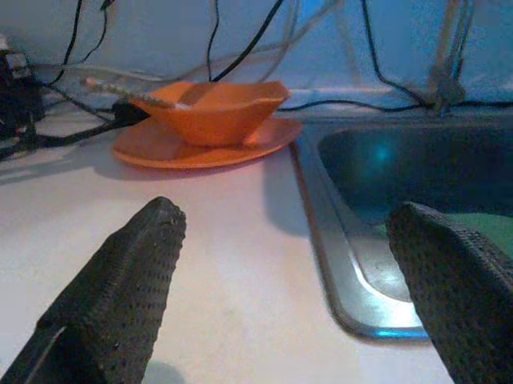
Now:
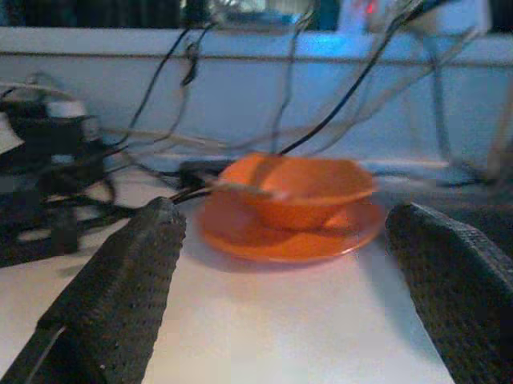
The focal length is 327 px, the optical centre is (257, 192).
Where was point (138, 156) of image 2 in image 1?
[76, 95]
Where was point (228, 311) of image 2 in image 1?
[117, 206]
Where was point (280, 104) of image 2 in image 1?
[213, 31]
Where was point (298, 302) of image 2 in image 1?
[189, 197]
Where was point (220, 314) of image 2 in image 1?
[109, 208]
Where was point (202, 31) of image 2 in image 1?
out of view
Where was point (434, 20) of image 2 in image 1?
out of view
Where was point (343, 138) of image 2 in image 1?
[280, 66]
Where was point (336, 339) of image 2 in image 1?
[211, 220]
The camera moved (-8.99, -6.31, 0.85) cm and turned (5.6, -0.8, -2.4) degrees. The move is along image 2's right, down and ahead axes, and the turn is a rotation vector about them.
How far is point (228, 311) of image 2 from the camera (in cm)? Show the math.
Match in image 1: (117, 206)
Lens distortion: small
Without the rotation = (117, 206) rotated by (-5.6, 0.8, 2.4) degrees = (120, 232)
Disparity in x = 120 - 228 = -108 px
Pixels from centre = 120 - 257 = -137 px
Depth = (focal length * move right - pixels from centre * move ahead) / disparity = (327 * (-8.99) - (-137) * 0.85) / (-108) = (-2939.73 - (-116.45)) / (-108) = -2823.28 / (-108) = 26.1 cm
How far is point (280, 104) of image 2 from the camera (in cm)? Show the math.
Match in image 1: (213, 31)
Lens distortion: small
Without the rotation = (213, 31) rotated by (-5.6, 0.8, 2.4) degrees = (225, 68)
Disparity in x = 225 - 280 = -55 px
Pixels from centre = 225 - 257 = -32 px
Depth = (focal length * move right - pixels from centre * move ahead) / disparity = (327 * (-8.99) - (-32) * 0.85) / (-55) = (-2939.73 - (-27.2)) / (-55) = -2912.53 / (-55) = 53.0 cm
